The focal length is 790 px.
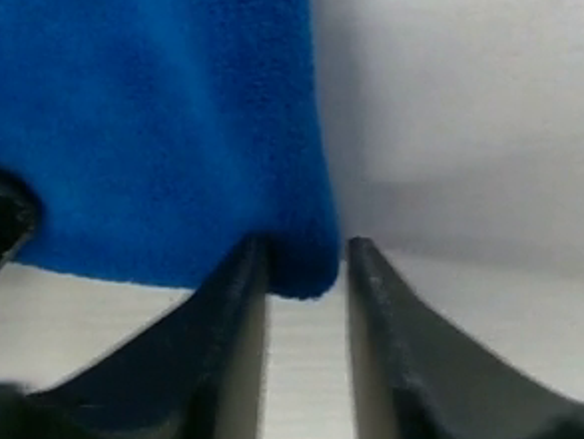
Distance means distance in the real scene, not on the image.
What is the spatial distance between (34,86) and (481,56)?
0.280ft

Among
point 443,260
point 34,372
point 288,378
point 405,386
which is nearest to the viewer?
point 405,386

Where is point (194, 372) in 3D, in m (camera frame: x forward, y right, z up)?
(0.087, -0.011, -0.016)

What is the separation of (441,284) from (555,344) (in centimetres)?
2.7

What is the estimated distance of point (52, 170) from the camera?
161mm

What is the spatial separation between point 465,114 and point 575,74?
2.0cm

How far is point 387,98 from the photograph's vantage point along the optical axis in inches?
5.49

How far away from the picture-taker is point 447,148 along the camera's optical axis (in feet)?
0.47

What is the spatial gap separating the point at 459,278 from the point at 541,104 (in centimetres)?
4.1

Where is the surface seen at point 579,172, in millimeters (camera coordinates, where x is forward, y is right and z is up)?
(138, 51, 8)

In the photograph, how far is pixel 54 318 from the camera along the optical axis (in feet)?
0.64

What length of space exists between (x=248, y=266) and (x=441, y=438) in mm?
73

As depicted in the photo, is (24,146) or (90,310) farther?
(90,310)

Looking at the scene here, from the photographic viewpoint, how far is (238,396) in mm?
120

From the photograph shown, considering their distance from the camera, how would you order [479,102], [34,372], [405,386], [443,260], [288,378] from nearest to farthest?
[405,386]
[479,102]
[443,260]
[288,378]
[34,372]

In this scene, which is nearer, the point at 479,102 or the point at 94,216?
the point at 479,102

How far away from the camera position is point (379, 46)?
0.440ft

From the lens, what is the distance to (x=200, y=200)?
155mm

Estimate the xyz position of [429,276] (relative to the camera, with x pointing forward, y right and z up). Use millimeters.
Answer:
(159, 28, -11)

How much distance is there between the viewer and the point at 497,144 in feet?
0.46

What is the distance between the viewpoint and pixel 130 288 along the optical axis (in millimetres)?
182

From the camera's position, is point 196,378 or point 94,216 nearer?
point 196,378

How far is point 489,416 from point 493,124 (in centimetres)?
7.6
